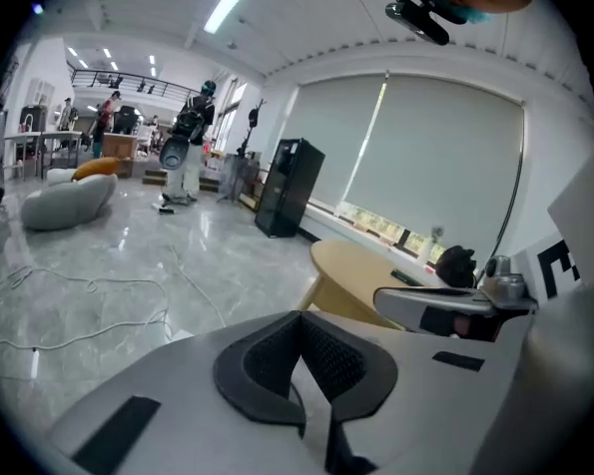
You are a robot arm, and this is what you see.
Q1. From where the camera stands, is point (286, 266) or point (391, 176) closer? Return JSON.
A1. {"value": "point (286, 266)"}

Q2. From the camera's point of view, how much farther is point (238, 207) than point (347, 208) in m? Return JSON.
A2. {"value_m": 0.46}

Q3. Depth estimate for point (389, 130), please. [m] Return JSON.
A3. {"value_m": 1.35}

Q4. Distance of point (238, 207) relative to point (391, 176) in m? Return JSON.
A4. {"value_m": 2.13}

